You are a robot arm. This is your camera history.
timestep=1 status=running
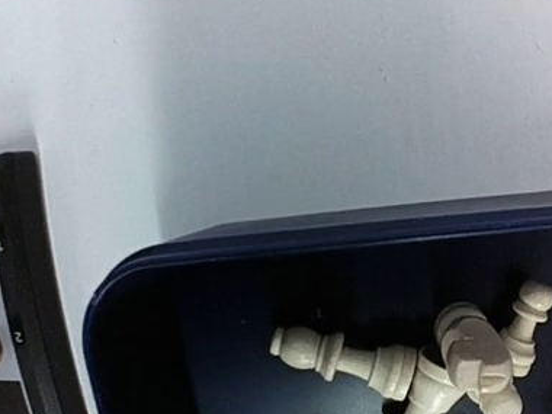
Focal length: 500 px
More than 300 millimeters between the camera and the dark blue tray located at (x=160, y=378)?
no
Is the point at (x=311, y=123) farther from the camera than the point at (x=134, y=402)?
yes
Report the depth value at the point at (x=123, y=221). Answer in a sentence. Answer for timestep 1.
The camera's distance to the point at (x=123, y=221) comes out to 161 millimeters.
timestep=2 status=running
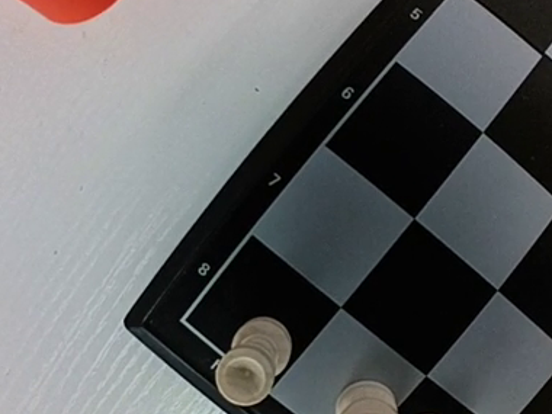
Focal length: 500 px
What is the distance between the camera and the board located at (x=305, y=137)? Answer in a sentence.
Along the camera's viewing axis, the board located at (x=305, y=137) is 136 millimeters out.
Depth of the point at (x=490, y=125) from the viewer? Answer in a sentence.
The camera sees the point at (x=490, y=125) at a depth of 130 millimeters.
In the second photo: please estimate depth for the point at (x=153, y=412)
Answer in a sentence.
Measured from the camera, the point at (x=153, y=412) is 155 millimeters away.
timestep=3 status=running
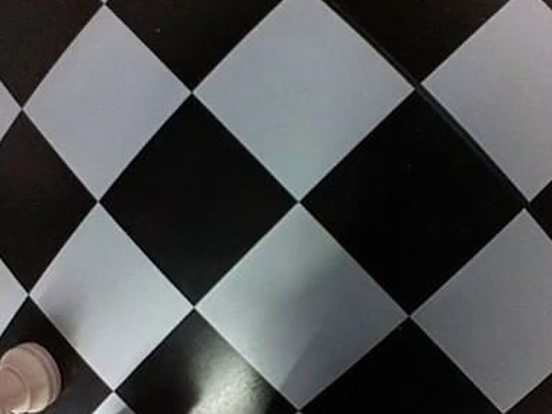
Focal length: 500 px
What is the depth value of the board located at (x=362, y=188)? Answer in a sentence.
The camera sees the board located at (x=362, y=188) at a depth of 95 millimeters.
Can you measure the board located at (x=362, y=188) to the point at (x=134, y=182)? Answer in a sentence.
Measured in 3D, the distance from the board located at (x=362, y=188) to the point at (x=134, y=182) is 48 millimeters.
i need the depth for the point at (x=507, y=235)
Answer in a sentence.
Looking through the camera, the point at (x=507, y=235) is about 90 millimeters away.
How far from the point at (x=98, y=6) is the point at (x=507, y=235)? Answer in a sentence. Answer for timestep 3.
In the real scene, the point at (x=507, y=235) and the point at (x=98, y=6) are separated by 101 millimeters, point to point.
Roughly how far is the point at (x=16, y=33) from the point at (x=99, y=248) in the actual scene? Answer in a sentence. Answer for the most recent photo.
As the crow flies, the point at (x=16, y=33) to the point at (x=99, y=248) is 58 millimeters.
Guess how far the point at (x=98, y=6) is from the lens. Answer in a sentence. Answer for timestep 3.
The point at (x=98, y=6) has a depth from the camera of 104 millimeters.
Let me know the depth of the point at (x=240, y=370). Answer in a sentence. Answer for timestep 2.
Looking through the camera, the point at (x=240, y=370) is about 108 millimeters away.
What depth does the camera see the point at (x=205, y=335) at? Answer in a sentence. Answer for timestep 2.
The camera is separated from the point at (x=205, y=335) by 138 millimeters.
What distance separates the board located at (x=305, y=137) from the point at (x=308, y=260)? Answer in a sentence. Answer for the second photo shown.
Measured in 3D, the distance from the board located at (x=305, y=137) to the point at (x=308, y=260) is 34 millimeters.
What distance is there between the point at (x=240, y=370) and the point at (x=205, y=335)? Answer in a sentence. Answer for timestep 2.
The estimated distance from the point at (x=205, y=335) to the point at (x=240, y=370) is 32 millimeters.
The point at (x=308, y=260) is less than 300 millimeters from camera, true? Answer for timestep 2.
yes
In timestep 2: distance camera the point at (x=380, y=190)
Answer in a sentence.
The distance between the lens and the point at (x=380, y=190) is 133 millimeters.
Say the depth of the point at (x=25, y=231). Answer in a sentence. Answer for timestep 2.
The camera depth at the point at (x=25, y=231) is 162 millimeters.
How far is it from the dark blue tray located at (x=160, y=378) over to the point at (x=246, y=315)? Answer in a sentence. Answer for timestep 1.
In the real scene, the dark blue tray located at (x=160, y=378) and the point at (x=246, y=315) are separated by 34 millimeters, point to point.
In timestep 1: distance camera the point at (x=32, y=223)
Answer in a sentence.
The point at (x=32, y=223) has a depth from the camera of 158 millimeters.
